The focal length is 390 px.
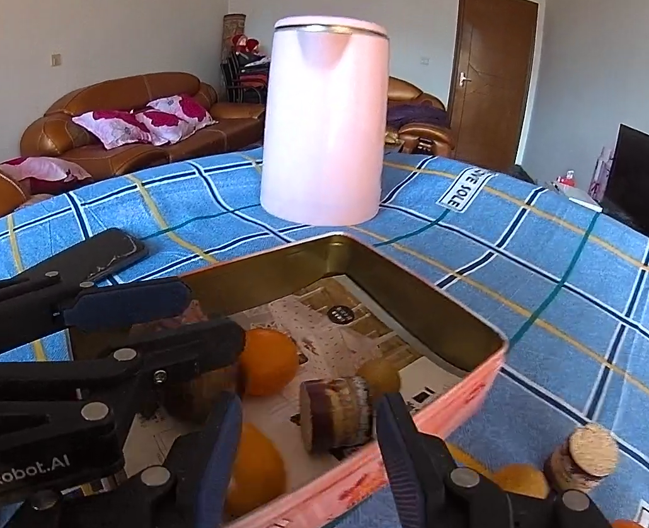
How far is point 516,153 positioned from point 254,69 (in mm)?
3035

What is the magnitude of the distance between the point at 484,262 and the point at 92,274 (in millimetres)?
360

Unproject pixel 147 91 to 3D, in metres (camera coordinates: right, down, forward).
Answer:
(-1.362, -1.394, 2.607)

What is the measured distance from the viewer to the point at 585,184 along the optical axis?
7.667 feet

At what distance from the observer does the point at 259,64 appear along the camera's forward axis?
3.650 m

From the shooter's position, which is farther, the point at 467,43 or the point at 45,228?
the point at 467,43

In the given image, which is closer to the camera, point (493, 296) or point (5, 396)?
point (5, 396)

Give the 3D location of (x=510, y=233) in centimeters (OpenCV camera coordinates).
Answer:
(20.3, -3.7, 38.9)

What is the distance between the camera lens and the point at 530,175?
3628 mm

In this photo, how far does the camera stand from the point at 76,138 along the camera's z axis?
75.33 inches

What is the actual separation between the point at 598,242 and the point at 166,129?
2564 mm

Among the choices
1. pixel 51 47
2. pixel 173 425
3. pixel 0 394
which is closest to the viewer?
pixel 0 394

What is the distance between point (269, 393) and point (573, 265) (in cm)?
32.9

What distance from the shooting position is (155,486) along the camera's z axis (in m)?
0.064

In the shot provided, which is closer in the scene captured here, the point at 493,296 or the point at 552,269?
the point at 493,296

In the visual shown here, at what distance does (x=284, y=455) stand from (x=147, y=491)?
0.117 meters

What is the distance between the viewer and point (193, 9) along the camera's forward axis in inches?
127.98

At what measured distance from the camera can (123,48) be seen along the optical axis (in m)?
2.592

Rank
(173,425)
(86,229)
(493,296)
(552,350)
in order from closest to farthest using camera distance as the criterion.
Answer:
(173,425), (552,350), (493,296), (86,229)

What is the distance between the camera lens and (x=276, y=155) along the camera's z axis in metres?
0.399

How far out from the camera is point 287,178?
398 mm

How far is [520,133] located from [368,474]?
4.644 metres

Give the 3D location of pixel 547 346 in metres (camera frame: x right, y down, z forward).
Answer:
(0.171, 0.058, 0.256)
